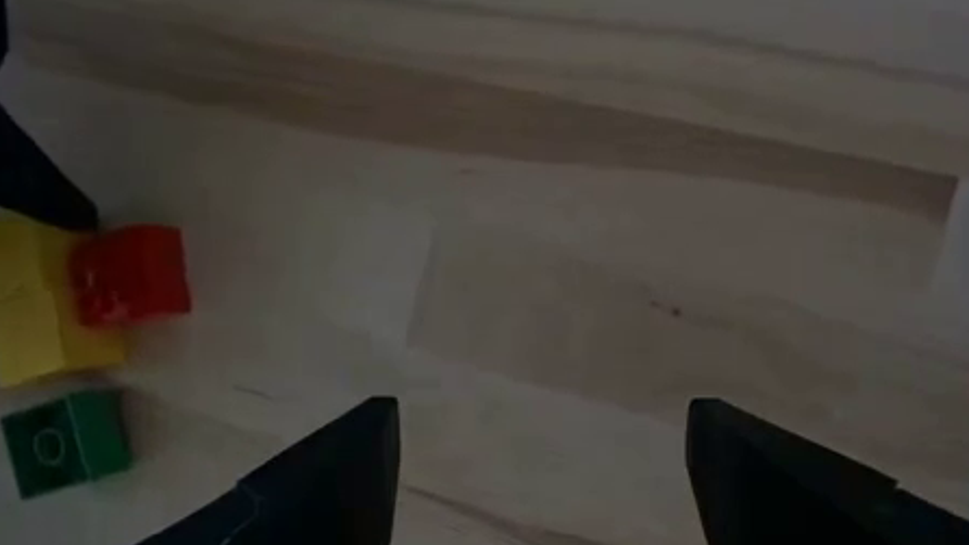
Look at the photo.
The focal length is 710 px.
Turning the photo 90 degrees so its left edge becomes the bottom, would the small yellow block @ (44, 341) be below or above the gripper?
Below.

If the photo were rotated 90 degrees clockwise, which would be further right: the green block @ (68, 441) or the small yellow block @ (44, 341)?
The small yellow block.

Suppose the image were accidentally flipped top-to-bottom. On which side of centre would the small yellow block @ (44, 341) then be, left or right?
Left.

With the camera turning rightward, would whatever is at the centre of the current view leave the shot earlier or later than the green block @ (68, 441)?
Later.

